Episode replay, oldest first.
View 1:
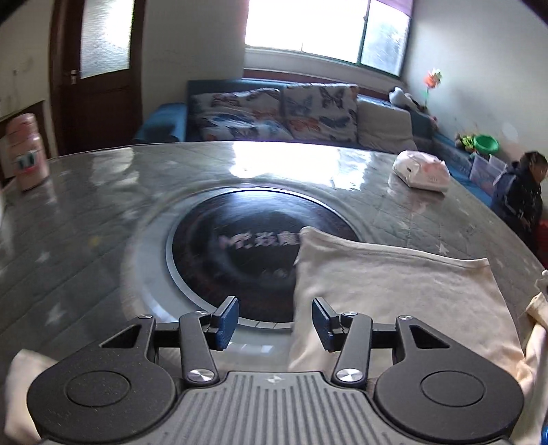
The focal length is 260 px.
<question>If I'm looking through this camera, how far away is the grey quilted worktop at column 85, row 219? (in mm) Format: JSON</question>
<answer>{"value_mm": 280}</answer>
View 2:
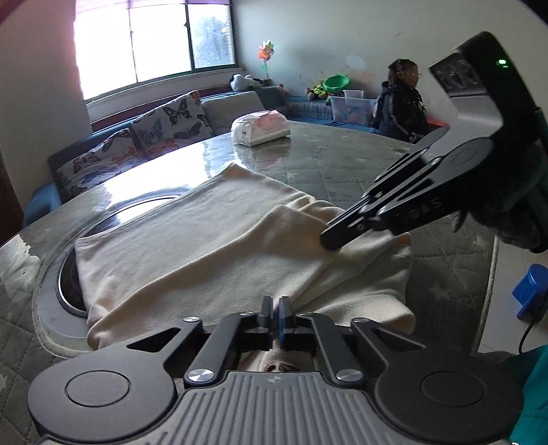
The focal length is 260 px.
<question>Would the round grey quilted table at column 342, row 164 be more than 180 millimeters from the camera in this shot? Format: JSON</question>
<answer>{"value": true}</answer>
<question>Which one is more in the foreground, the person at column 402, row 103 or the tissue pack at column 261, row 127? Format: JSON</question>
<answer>{"value": "tissue pack"}</answer>
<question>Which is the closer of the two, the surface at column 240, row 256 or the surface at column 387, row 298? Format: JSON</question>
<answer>{"value": "surface at column 387, row 298"}</answer>
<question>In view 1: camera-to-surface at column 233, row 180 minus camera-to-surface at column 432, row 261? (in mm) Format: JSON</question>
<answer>{"value_mm": 115}</answer>
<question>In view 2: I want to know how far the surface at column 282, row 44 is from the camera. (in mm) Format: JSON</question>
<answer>{"value_mm": 2213}</answer>
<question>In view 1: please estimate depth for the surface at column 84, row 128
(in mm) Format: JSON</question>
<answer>{"value_mm": 1585}</answer>
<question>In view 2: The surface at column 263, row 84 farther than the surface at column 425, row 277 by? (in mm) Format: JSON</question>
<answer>{"value_mm": 2271}</answer>
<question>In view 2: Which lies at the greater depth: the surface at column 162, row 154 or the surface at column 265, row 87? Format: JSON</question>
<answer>{"value": "surface at column 265, row 87"}</answer>
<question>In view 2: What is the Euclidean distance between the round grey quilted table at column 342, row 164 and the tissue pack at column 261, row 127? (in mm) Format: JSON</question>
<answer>{"value_mm": 233}</answer>
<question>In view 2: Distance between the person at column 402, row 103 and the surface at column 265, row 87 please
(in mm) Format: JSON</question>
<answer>{"value_mm": 1510}</answer>
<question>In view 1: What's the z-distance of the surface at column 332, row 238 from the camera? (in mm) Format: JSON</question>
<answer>{"value_mm": 305}</answer>
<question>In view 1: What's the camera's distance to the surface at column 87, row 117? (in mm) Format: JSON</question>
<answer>{"value_mm": 1542}</answer>
